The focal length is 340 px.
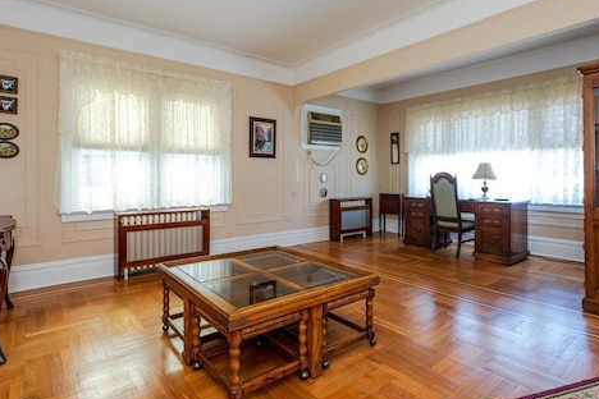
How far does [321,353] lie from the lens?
6.74 ft

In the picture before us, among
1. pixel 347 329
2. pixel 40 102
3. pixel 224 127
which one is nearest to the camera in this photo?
pixel 347 329

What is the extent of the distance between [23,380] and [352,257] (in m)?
3.74

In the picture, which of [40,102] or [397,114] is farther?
[397,114]

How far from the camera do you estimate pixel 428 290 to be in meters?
3.55

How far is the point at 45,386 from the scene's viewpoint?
1.79 meters

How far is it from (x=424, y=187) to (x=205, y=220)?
4.06m

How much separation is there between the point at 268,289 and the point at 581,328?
2431 millimetres

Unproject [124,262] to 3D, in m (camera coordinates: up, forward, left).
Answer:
(-0.68, 3.55, 1.92)

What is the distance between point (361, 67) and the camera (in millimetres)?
4259

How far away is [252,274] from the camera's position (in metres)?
2.38

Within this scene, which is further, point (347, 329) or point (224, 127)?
point (224, 127)

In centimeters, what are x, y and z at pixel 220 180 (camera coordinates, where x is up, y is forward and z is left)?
(27, 458, 111)

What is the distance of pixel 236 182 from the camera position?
15.7 ft

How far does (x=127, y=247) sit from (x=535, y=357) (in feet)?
11.8

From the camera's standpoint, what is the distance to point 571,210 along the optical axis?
4.81 metres

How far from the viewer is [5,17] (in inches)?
114

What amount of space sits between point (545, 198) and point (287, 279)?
4.44 metres

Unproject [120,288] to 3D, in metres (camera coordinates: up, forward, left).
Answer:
(-0.91, 3.36, 1.85)

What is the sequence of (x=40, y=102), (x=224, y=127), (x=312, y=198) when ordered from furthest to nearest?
(x=312, y=198), (x=224, y=127), (x=40, y=102)

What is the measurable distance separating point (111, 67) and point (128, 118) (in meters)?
0.60

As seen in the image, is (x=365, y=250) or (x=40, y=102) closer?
(x=40, y=102)

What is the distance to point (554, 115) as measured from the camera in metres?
4.86
